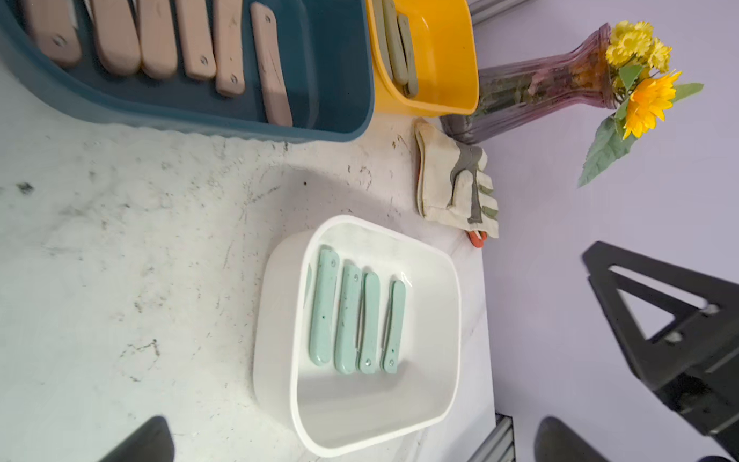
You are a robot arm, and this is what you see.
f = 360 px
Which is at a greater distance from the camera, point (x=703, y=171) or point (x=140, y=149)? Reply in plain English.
That's point (x=703, y=171).
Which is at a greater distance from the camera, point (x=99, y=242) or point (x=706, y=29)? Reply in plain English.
That's point (x=706, y=29).
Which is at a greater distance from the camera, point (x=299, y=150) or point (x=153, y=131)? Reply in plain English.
That's point (x=299, y=150).
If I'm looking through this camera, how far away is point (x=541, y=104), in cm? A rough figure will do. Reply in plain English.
The camera is 50 centimeters from point (x=541, y=104).
